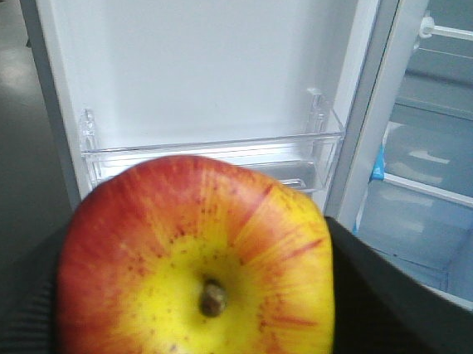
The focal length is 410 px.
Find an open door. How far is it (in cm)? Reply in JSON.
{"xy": [207, 48], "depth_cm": 45.6}
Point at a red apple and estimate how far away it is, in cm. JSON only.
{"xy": [195, 264], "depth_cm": 8.6}
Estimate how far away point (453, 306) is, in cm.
7.5
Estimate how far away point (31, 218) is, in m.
1.917
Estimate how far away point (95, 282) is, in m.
0.083
